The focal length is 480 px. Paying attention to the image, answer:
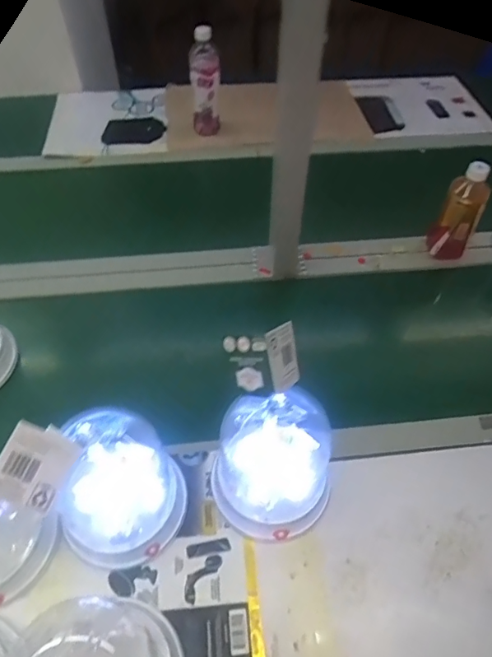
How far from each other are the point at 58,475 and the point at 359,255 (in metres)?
0.657

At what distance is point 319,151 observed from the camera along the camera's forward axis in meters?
1.478

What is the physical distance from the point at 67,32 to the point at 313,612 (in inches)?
53.42

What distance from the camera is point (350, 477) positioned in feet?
2.058

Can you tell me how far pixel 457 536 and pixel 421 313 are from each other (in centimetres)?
52.4

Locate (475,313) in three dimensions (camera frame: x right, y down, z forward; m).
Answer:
(0.489, -0.032, 1.024)

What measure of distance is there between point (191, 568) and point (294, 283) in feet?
1.685

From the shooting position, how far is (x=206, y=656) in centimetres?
52.5

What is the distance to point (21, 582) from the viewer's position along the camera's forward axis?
559 mm

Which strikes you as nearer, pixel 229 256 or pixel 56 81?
pixel 229 256

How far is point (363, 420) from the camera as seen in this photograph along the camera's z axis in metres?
1.314

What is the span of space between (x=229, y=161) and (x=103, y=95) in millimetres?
455

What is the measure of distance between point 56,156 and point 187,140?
312 mm

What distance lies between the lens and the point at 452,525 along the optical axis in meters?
0.617

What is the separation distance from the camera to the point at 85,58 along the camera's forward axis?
52.34 inches

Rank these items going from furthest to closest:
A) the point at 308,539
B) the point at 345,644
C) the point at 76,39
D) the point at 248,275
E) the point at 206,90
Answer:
the point at 76,39, the point at 206,90, the point at 248,275, the point at 308,539, the point at 345,644

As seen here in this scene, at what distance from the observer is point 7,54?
4.017 ft

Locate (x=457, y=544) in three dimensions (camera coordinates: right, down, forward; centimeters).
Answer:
(26.2, 26.8, 59.8)

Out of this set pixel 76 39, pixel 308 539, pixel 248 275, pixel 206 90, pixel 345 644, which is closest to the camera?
pixel 345 644

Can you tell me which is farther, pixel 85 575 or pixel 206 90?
pixel 206 90

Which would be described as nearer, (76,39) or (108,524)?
(108,524)

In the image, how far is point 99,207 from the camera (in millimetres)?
1203

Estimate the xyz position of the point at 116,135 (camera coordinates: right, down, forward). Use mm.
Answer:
(-315, -469, 1171)
